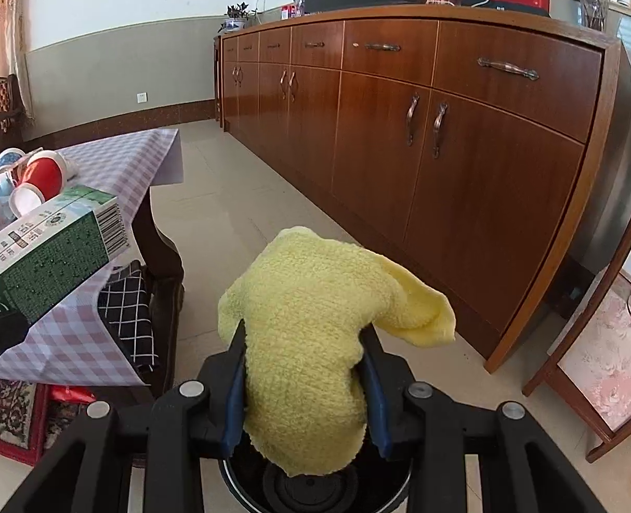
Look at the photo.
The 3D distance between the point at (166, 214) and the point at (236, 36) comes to 125.5 centimetres.
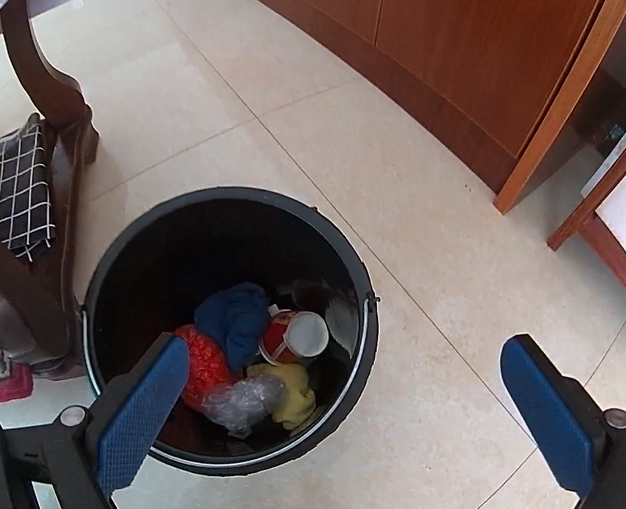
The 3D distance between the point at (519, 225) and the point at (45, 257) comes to 79.3 centimetres.
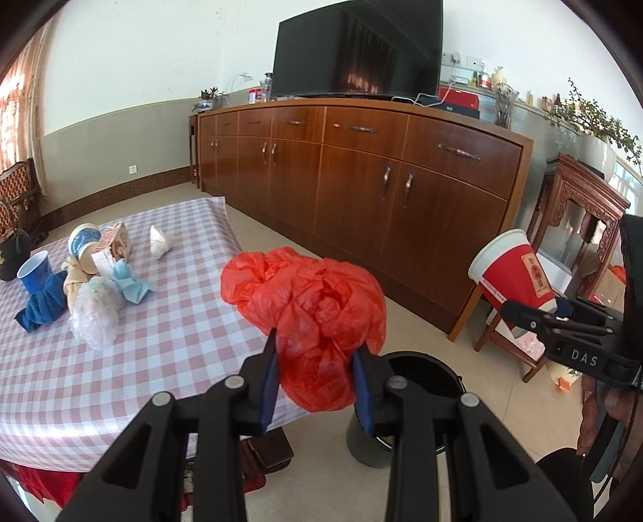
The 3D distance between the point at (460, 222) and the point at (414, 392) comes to 76.8 centimetres.
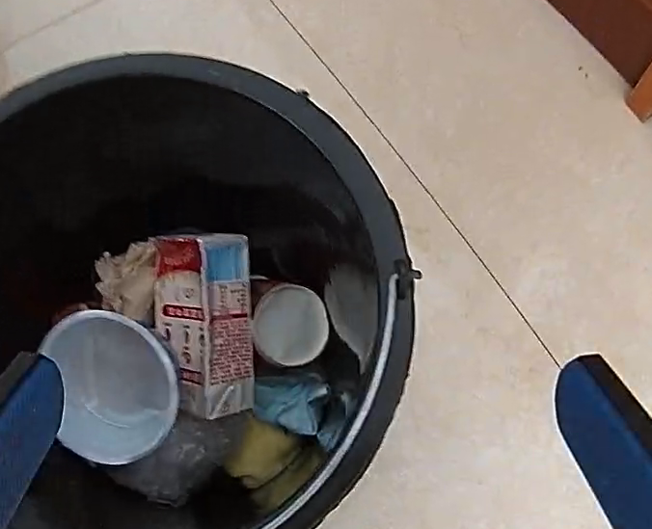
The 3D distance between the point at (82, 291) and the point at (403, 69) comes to 36.6 centimetres.
